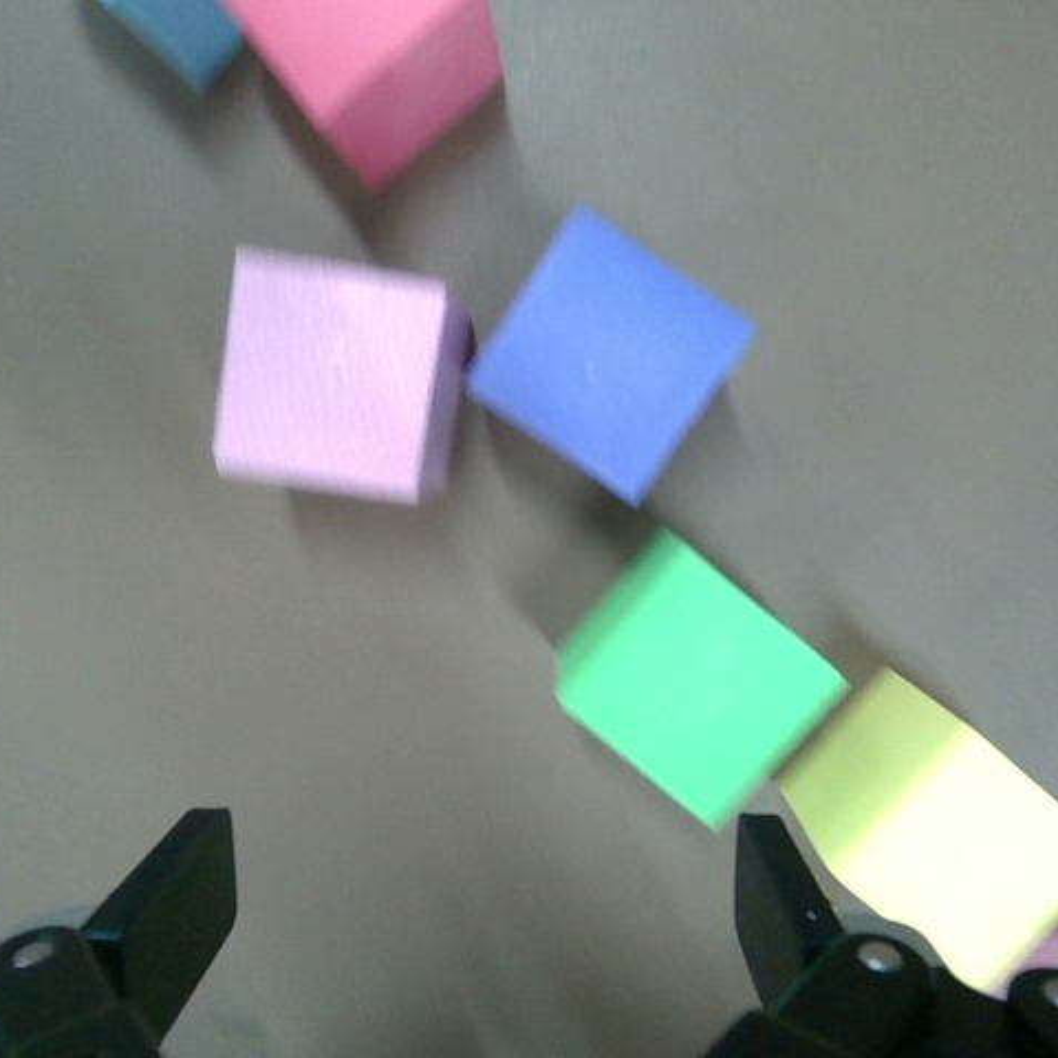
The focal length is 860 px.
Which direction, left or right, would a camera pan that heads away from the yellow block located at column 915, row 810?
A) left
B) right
A
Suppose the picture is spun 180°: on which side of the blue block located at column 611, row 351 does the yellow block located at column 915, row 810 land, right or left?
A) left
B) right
A
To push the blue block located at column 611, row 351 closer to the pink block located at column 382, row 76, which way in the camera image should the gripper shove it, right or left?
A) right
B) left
B
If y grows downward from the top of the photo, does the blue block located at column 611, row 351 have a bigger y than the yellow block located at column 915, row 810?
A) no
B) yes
A
